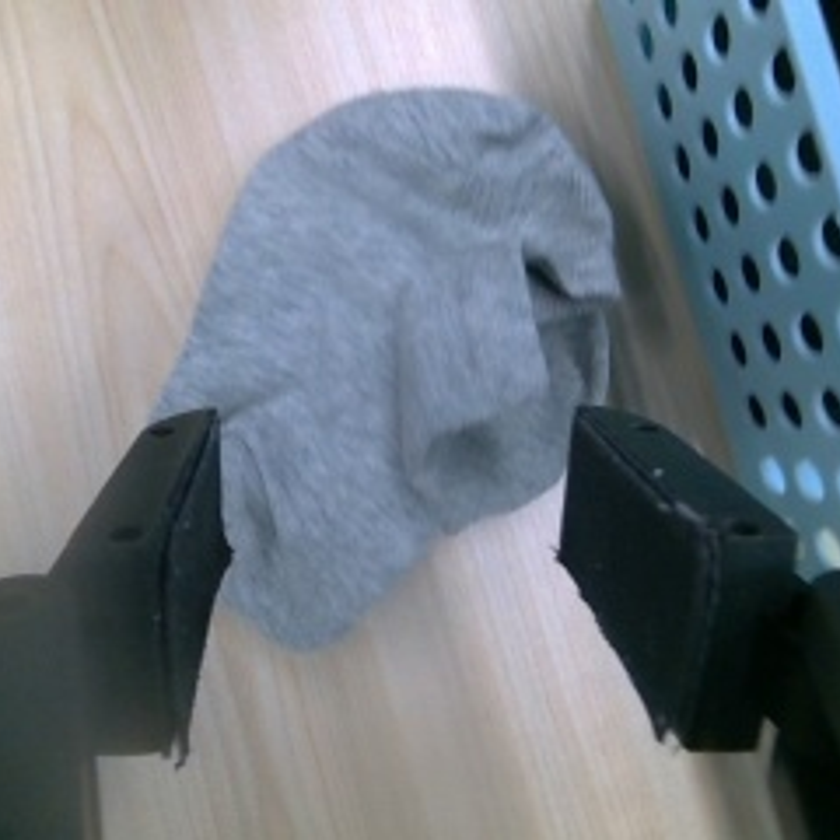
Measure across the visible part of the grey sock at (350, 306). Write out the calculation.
Real size ~ 11.1 cm
Opposite edges: (254, 169), (496, 513)
Size in the image = sqrt((496 - 254)**2 + (513 - 169)**2) = 421 px
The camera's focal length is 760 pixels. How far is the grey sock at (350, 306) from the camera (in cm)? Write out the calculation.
Depth = focal length * real size / size in the image = 760 * 11.1 / 421 = 20.0 cm
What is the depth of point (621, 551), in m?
0.085
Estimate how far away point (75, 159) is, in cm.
20.8
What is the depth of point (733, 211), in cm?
16.2
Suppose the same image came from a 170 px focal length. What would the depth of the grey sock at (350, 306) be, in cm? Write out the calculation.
Depth = focal length * real size / size in the image = 170 * 11.1 / 421 = 4.5 cm
